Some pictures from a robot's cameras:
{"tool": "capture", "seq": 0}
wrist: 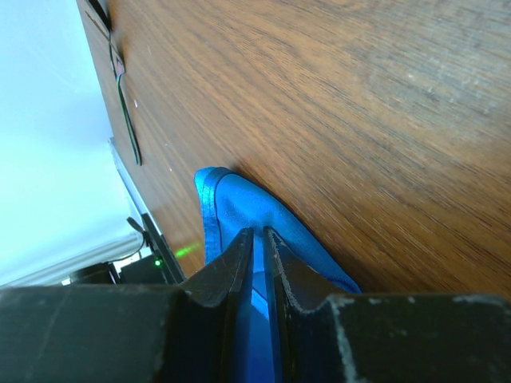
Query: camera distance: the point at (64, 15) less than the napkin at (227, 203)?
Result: no
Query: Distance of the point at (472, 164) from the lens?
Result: 65 millimeters
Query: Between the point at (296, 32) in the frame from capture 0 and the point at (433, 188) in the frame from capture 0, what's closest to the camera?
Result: the point at (433, 188) in the frame from capture 0
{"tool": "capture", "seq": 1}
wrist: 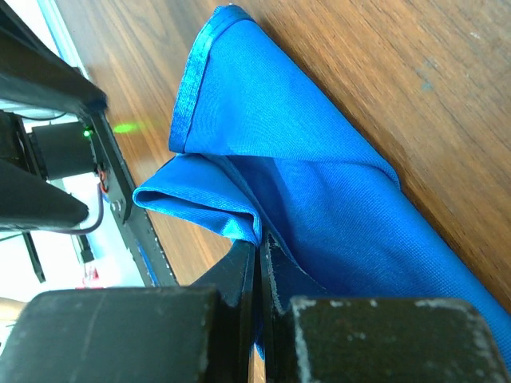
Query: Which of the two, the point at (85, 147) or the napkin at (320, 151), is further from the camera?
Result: the point at (85, 147)
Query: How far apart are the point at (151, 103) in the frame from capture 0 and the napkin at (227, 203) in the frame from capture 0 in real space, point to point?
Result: 157 millimeters
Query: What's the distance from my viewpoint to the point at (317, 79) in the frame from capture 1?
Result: 111 millimeters
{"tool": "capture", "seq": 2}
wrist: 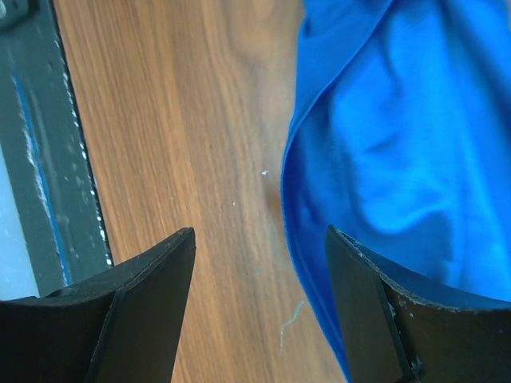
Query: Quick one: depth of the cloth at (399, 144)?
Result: 151 millimeters
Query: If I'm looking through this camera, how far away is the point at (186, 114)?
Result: 209 millimeters
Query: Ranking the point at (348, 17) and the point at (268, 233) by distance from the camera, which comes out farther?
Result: the point at (268, 233)
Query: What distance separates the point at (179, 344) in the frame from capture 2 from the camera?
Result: 251 millimeters
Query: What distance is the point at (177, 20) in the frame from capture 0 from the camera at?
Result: 163 millimeters
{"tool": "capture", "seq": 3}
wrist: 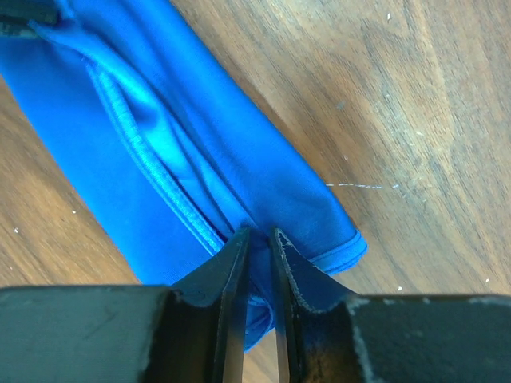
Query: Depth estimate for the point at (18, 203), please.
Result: 180 millimeters
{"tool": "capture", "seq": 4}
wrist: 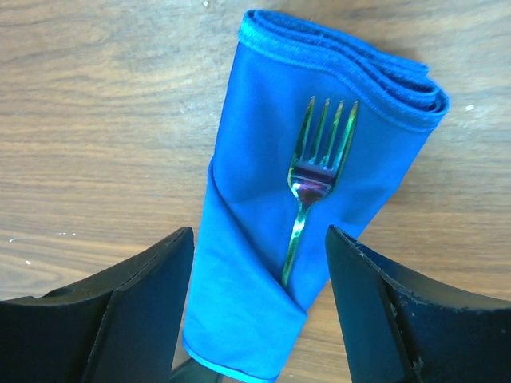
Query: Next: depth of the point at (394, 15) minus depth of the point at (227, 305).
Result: -95 millimeters
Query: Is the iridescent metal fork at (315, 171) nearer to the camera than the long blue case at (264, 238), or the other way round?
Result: the iridescent metal fork
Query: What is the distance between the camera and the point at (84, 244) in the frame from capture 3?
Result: 181 millimeters
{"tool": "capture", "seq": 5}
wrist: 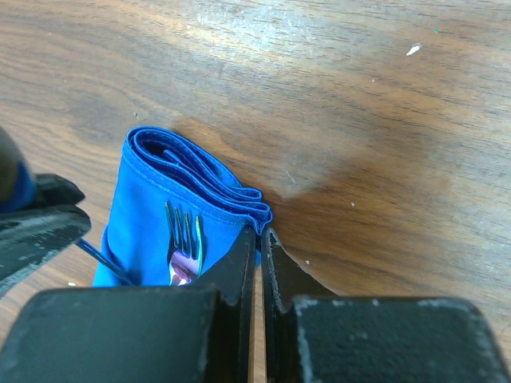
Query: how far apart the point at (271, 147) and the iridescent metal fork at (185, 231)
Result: 60 millimeters
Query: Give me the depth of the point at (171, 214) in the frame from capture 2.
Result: 230 millimeters
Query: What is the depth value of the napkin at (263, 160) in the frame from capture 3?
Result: 136 millimeters
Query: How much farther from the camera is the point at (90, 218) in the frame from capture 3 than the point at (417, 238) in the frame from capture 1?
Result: 85 millimeters
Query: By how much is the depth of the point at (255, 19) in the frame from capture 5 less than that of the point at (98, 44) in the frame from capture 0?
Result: 262 millimeters
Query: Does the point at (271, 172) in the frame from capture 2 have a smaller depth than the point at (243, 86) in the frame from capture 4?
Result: no
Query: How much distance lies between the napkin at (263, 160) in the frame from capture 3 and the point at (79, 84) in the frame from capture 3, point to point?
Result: 90 millimeters
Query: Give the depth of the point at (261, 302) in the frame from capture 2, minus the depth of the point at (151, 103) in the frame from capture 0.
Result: -56 millimeters
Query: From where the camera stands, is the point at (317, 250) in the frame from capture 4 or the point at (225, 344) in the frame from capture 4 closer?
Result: the point at (317, 250) in the frame from capture 4
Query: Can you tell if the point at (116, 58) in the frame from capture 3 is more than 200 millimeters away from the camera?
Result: no
